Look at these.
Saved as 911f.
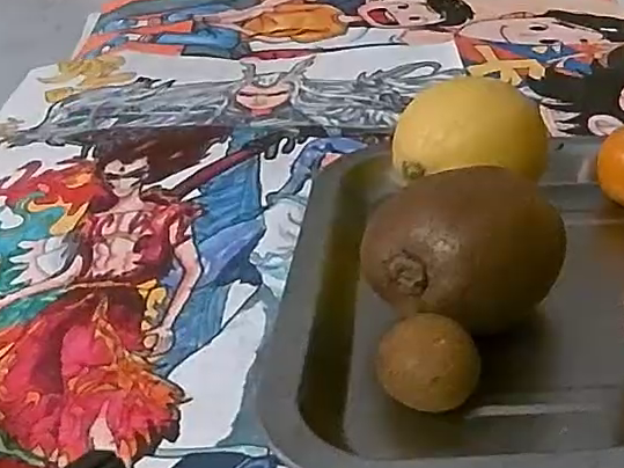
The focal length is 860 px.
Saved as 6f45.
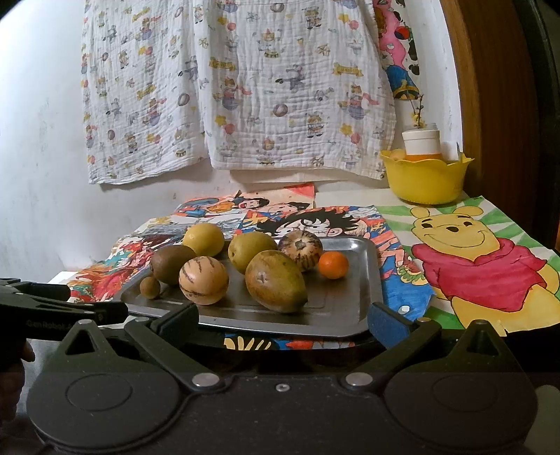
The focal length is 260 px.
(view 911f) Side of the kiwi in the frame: right.
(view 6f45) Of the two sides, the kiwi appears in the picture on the left.
